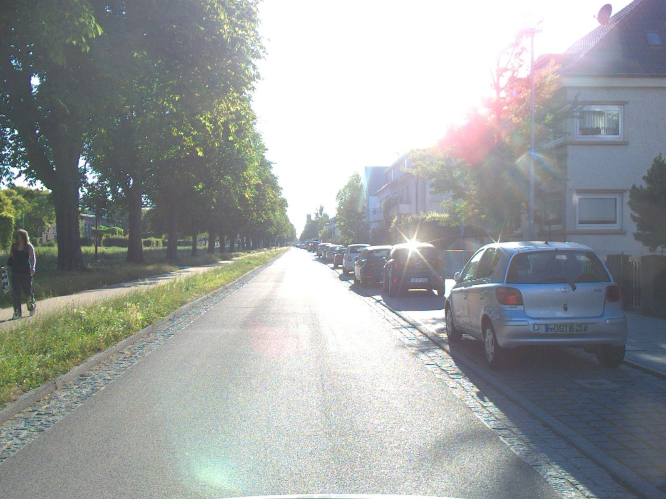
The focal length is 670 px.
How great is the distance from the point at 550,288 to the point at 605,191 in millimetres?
18308

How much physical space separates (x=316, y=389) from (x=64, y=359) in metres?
3.20

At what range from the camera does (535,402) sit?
658 cm

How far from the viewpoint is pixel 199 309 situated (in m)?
15.1

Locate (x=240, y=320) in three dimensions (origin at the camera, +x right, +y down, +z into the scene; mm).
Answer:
(-1780, 1307, 12878)

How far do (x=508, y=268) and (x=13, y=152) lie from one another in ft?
67.5

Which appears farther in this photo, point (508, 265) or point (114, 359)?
point (114, 359)

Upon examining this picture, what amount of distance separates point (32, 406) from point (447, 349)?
572 centimetres

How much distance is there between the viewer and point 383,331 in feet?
38.4

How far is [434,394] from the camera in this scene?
7046mm

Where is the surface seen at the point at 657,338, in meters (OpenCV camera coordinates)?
(4.77, 1.25, 10.02)

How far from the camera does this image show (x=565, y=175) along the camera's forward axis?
2482cm

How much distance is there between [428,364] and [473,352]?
4.00ft

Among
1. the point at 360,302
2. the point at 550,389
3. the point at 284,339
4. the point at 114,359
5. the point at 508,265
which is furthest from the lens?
the point at 360,302

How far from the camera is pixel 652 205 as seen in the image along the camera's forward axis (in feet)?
40.5

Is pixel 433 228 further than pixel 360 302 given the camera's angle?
Yes

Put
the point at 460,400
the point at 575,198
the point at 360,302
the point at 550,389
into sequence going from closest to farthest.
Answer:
the point at 460,400 < the point at 550,389 < the point at 360,302 < the point at 575,198

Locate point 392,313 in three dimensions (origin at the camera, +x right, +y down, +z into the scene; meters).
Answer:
(1.29, 1.32, 14.62)

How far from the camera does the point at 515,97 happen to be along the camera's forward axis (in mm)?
22817

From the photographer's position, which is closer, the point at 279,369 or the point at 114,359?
the point at 279,369

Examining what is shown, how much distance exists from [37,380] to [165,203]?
145 feet

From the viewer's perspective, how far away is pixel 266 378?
753 centimetres

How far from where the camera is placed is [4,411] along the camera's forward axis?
5.89 meters
